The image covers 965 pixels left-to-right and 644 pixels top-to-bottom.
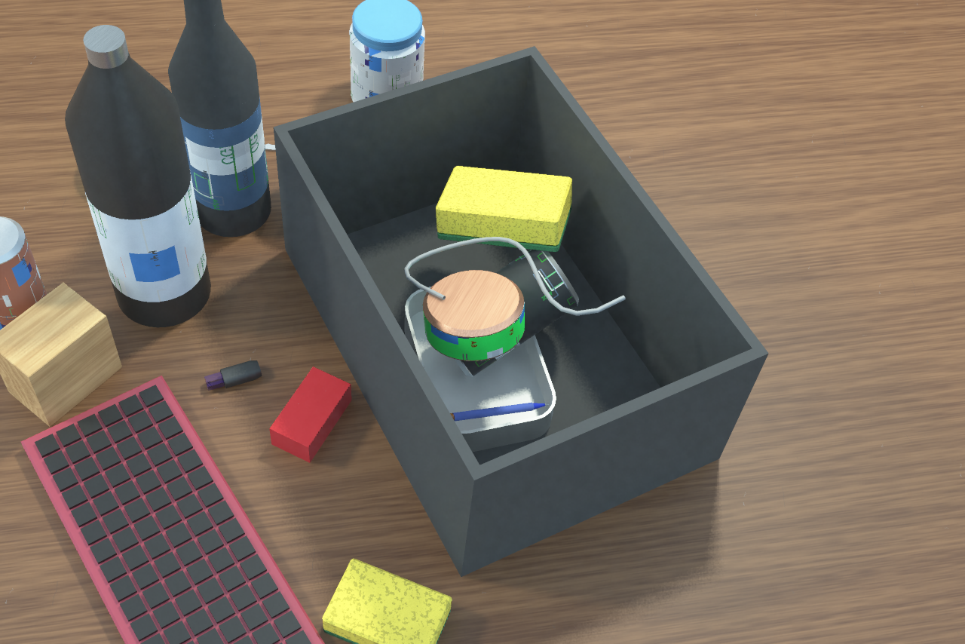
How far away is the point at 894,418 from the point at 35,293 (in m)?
0.78

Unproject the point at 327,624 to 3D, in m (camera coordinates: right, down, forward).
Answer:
(-0.121, 0.237, 0.959)

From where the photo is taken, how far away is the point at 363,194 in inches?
46.25

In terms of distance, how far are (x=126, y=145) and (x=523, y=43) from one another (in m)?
0.58

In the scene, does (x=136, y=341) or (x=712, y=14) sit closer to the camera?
(x=136, y=341)

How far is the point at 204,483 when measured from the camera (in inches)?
40.48

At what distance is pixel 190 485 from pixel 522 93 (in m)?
0.48

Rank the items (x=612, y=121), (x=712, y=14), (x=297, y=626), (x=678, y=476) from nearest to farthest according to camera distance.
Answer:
1. (x=297, y=626)
2. (x=678, y=476)
3. (x=612, y=121)
4. (x=712, y=14)

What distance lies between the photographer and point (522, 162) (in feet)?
4.07

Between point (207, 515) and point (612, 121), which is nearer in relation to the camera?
point (207, 515)

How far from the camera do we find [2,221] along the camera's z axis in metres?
1.03

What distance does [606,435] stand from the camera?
3.048 feet

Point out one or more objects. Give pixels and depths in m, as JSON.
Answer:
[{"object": "sponge", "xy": [384, 608], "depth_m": 0.965}, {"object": "pen", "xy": [496, 411], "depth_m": 1.070}]

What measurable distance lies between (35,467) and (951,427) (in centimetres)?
81.6

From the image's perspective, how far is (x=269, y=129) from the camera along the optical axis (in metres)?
1.29

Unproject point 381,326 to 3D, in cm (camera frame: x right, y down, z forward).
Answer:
(-8.0, 0.4, 96.4)

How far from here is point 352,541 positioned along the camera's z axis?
1.03m

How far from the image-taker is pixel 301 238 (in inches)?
43.93
